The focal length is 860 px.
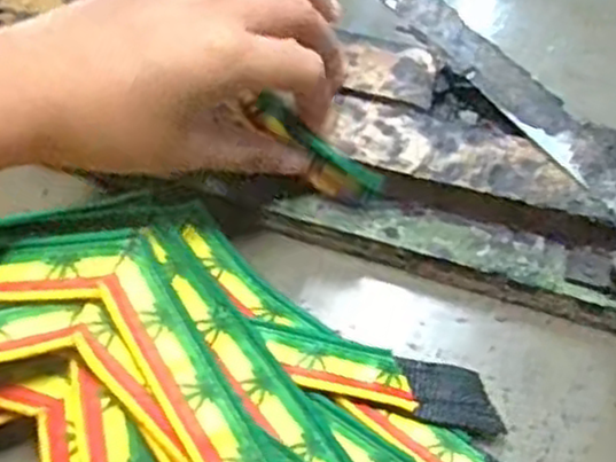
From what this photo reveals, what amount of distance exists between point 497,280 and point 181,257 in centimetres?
13.9

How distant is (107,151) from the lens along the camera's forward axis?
0.319 meters

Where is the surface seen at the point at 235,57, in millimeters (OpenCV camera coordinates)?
(-26, -63, 324)

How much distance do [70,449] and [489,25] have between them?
0.321 meters

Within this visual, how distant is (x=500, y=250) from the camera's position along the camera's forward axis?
386mm

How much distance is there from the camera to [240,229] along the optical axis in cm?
40.1

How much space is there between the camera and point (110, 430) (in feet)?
1.048

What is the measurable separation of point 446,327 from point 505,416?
4.9cm

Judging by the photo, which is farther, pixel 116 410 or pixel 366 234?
pixel 366 234

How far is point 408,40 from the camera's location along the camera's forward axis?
16.58 inches

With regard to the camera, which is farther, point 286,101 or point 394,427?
point 286,101

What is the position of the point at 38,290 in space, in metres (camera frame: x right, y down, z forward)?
(-0.099, 0.023, 0.330)

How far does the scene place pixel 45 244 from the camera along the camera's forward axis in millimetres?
339

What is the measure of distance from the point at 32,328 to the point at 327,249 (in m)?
0.139

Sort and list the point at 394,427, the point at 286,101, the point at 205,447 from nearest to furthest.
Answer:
the point at 205,447 → the point at 394,427 → the point at 286,101

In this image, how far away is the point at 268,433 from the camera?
1.048 ft

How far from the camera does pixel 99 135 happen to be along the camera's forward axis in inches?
12.31

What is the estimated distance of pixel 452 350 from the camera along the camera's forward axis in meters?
0.377

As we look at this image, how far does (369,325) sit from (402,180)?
66 millimetres

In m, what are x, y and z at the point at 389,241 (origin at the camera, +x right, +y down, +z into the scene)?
(0.037, 0.005, 0.391)

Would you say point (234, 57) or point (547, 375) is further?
point (547, 375)

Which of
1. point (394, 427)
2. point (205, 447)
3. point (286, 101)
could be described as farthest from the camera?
point (286, 101)
